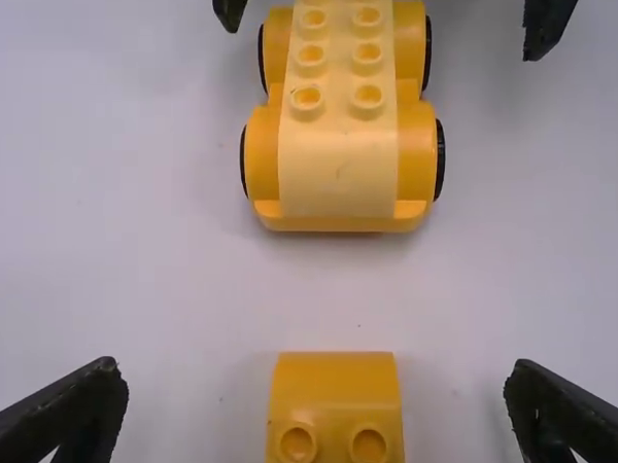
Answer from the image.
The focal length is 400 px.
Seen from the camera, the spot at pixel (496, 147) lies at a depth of 147 mm.
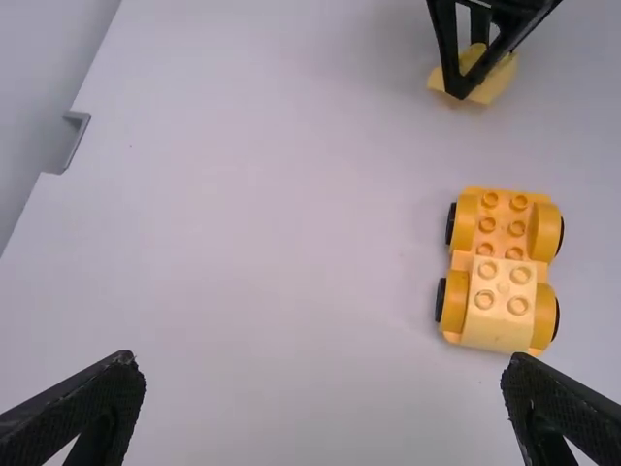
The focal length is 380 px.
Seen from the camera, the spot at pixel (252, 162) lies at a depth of 301 mm.
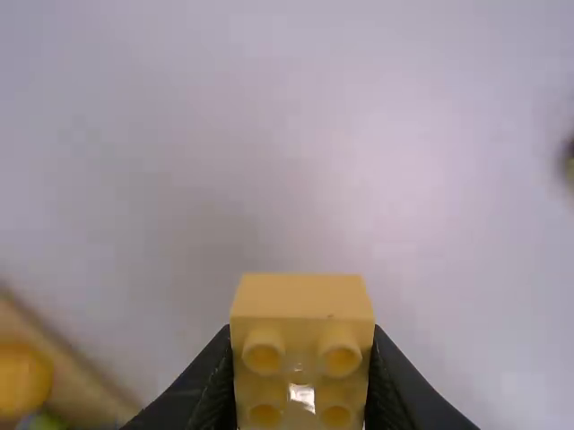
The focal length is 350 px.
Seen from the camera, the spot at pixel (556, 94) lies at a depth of 184 mm.
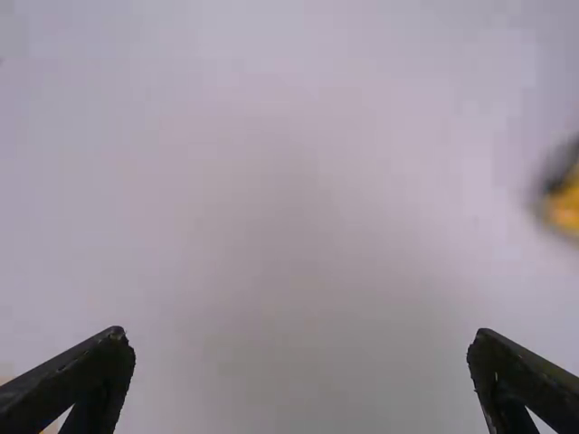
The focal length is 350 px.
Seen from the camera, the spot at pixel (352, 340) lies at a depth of 173 mm.
